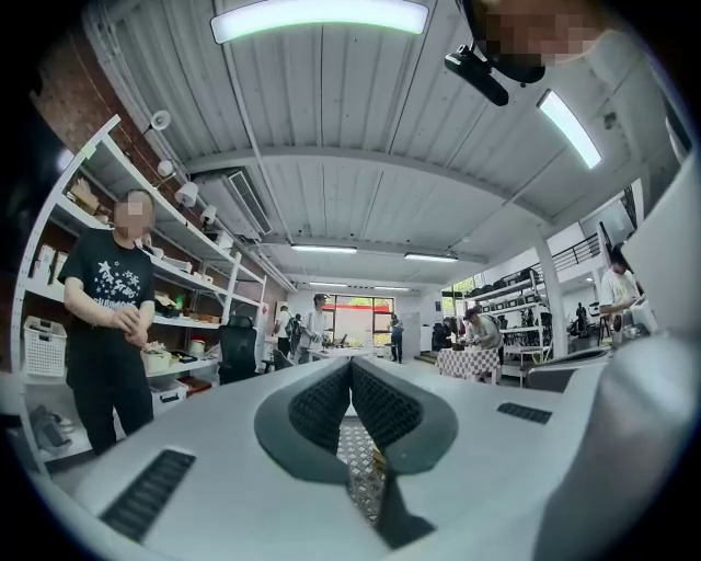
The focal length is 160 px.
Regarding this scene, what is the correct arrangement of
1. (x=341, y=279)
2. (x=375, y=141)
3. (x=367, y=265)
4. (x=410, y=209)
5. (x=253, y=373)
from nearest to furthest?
(x=375, y=141) < (x=253, y=373) < (x=410, y=209) < (x=367, y=265) < (x=341, y=279)

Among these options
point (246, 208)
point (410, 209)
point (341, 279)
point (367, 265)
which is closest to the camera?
point (246, 208)

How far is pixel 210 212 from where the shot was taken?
1.438 metres

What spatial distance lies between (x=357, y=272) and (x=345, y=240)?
186.3 centimetres

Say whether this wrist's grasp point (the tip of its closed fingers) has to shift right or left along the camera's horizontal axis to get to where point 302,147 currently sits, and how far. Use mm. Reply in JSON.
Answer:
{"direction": "left", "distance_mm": 486}

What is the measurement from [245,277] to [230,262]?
0.749 m

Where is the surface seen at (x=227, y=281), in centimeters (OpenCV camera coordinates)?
(-217.5, 6.3, 260.2)

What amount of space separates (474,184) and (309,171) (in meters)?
2.070

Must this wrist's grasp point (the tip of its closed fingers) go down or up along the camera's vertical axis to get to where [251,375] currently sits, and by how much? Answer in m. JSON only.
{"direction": "down", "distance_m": 1.138}

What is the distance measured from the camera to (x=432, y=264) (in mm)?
4214

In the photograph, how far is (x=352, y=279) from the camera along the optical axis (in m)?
5.263

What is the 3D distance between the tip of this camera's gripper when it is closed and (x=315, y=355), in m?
2.332

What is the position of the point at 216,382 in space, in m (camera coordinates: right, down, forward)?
(-1.689, 1.361, 1.571)

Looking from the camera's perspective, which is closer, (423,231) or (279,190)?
(279,190)

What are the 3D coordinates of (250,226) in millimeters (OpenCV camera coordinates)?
(-1585, -839, 2402)

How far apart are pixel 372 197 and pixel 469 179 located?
1.312 metres

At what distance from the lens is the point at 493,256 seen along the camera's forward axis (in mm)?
3411

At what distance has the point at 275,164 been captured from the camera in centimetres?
171.9

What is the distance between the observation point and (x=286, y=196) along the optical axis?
2.257m

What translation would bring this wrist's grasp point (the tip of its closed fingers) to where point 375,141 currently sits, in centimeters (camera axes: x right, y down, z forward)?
(28.3, -148.5, 132.6)

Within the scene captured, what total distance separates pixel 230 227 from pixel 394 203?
107.64 inches

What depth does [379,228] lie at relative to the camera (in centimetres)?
297.5

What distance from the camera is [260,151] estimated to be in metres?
1.417

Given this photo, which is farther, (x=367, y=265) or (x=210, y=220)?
(x=367, y=265)

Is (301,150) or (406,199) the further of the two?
(406,199)

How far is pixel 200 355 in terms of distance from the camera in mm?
1395

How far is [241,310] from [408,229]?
349.5 cm
